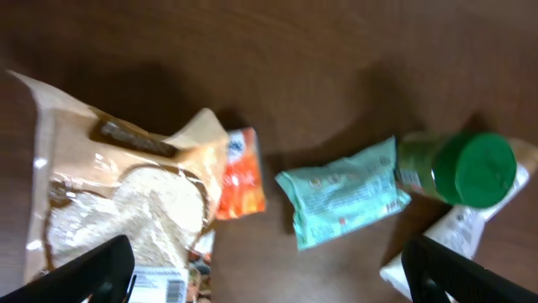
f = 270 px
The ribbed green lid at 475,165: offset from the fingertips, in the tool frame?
0.174 metres right, then 0.038 metres down, then 0.129 metres forward
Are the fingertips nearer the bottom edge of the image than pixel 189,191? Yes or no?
yes
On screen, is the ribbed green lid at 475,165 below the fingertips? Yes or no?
no
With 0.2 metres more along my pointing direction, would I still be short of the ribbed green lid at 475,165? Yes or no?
no
